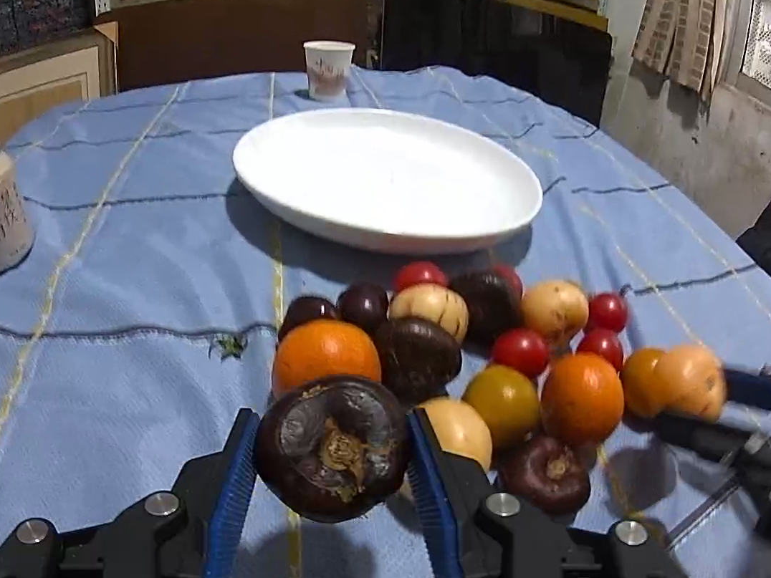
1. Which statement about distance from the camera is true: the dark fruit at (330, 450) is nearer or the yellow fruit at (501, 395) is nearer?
The dark fruit is nearer
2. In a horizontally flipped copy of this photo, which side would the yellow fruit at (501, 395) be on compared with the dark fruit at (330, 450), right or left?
Left
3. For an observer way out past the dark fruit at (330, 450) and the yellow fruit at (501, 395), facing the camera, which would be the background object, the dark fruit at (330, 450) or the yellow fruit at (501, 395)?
The dark fruit
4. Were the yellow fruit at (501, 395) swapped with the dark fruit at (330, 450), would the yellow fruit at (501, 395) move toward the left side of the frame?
Yes
